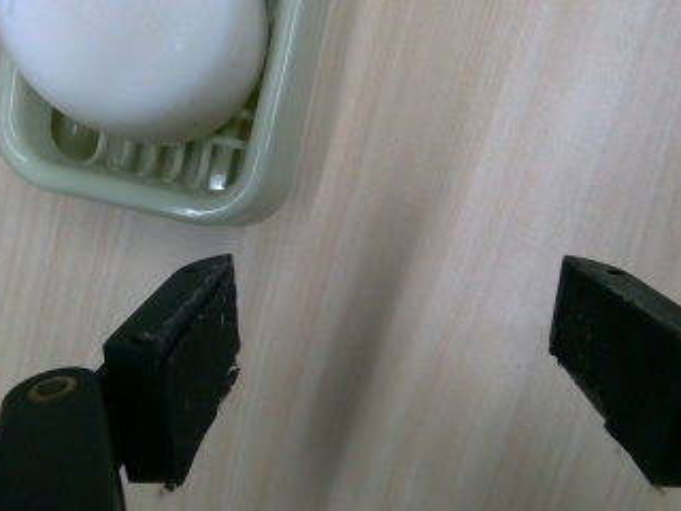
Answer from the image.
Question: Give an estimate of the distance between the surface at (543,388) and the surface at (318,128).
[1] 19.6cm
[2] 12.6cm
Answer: 2

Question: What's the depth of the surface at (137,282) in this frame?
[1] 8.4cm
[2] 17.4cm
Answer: 2

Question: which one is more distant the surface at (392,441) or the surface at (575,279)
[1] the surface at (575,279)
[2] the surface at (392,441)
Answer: 2

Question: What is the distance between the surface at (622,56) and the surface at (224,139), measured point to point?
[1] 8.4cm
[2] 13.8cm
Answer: 2

